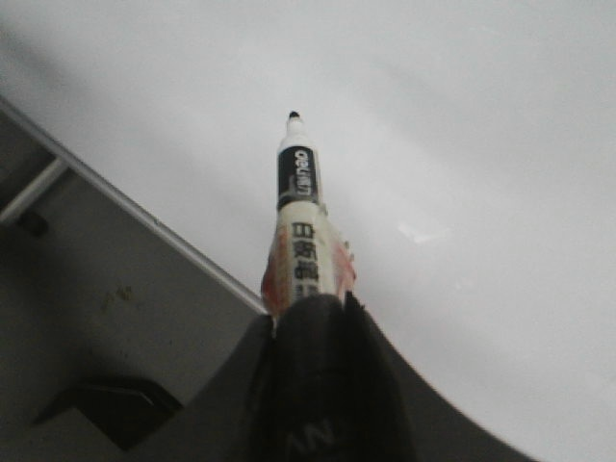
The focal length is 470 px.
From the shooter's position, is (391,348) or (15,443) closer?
(391,348)

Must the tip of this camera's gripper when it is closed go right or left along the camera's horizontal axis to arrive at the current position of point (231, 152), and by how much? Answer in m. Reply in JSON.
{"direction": "left", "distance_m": 0.060}

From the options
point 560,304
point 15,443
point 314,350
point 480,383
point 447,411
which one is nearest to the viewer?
point 447,411

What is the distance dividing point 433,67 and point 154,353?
1.038 meters

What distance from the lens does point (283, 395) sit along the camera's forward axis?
0.262ft

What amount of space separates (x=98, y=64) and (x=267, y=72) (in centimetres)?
17.4

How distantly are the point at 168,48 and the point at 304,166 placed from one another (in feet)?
0.862

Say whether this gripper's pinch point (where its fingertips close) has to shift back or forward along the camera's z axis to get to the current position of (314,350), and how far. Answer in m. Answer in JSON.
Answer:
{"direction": "back", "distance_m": 0.023}

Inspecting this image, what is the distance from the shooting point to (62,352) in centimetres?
112.6

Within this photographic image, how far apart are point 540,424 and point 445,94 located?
0.770 feet

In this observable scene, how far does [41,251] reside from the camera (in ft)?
4.004

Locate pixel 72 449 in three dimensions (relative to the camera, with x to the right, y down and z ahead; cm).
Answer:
(-36.8, 36.3, 75.8)

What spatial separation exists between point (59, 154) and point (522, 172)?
0.436m

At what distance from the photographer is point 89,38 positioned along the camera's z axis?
394 mm

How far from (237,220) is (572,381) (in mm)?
267

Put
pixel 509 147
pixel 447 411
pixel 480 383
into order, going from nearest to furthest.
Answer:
pixel 447 411 → pixel 509 147 → pixel 480 383

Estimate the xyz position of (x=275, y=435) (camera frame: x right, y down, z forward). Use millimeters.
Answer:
(-4, 30, 67)

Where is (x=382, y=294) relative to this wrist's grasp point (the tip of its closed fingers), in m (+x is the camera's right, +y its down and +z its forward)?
(0.055, 0.023, 0.237)

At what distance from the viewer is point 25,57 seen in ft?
1.481

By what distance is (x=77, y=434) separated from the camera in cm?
80.1

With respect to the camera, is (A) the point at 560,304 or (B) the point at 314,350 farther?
(A) the point at 560,304

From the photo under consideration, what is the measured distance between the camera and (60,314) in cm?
116.2

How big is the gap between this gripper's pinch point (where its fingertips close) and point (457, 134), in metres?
0.190

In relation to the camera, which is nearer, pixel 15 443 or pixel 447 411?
pixel 447 411

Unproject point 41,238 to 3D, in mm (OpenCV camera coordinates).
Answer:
(-678, 47, 1232)

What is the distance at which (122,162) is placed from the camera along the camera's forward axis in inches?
17.69

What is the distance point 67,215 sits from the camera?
1256 mm
